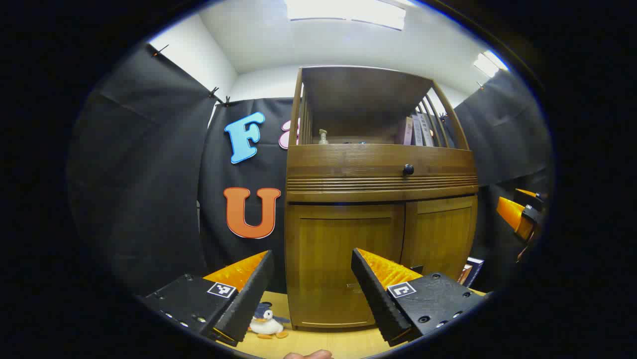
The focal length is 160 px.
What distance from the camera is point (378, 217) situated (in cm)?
31.8

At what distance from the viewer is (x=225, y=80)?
1.32m

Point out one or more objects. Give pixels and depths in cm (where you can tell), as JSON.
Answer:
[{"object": "dark knob", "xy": [408, 169], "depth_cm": 31.5}, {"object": "toy penguin", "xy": [266, 324]}, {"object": "wooden shoe cabinet", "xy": [378, 190], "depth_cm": 32.0}, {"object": "bottle", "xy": [323, 137], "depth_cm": 74.2}]

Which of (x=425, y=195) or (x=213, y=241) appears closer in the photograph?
(x=425, y=195)

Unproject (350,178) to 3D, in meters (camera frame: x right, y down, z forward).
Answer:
(0.069, -0.003, 0.329)

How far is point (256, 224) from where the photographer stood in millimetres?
705

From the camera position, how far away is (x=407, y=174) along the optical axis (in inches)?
12.61

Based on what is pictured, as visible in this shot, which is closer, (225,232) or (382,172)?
(382,172)

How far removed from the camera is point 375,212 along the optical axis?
1.044 ft

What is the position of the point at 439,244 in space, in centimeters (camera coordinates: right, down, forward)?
(29.9, 17.9, 27.5)

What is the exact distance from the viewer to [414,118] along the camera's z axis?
1.852ft

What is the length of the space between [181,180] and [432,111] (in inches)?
48.41

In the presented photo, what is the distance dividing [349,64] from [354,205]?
218.1 cm

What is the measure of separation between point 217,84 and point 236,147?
129.5 cm

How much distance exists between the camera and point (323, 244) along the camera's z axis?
316 millimetres

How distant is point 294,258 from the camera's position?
31.6 cm

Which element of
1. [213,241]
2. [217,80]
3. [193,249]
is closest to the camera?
[193,249]

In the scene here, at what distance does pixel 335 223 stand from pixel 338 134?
62.8 centimetres
